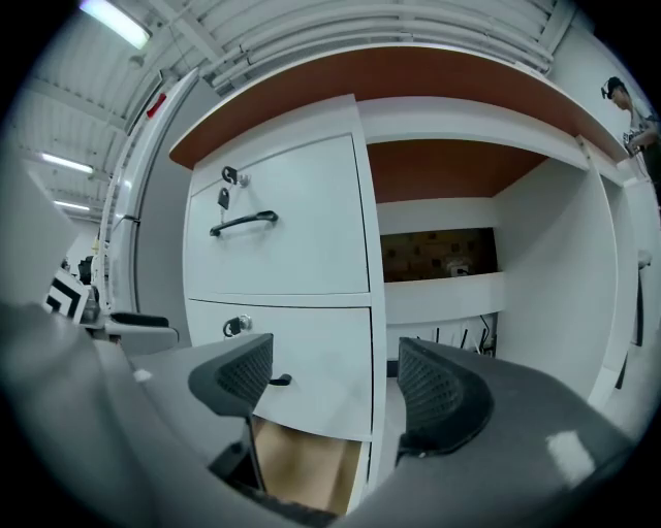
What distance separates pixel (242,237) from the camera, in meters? 0.18 meters
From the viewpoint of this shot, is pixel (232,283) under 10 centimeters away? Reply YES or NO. NO
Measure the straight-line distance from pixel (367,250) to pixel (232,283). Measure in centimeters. 17 centimeters
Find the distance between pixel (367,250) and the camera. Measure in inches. 6 inches
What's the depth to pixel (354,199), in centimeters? 14 centimeters
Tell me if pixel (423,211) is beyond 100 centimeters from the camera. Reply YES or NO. NO
